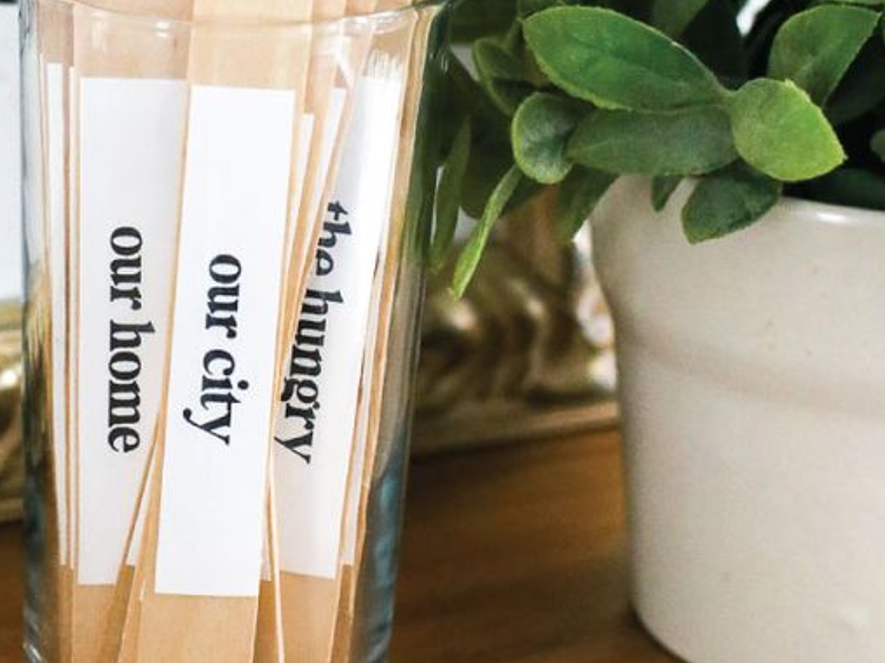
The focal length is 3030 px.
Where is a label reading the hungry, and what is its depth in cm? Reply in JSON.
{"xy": [334, 339], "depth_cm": 53.6}
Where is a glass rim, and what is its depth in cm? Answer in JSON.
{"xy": [260, 25], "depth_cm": 51.6}
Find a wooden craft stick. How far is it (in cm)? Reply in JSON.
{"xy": [226, 314], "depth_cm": 52.4}
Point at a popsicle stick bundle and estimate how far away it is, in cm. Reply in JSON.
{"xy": [219, 257], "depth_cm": 52.1}
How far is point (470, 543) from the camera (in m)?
0.65
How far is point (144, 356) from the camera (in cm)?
53.0
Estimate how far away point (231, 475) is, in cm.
52.7
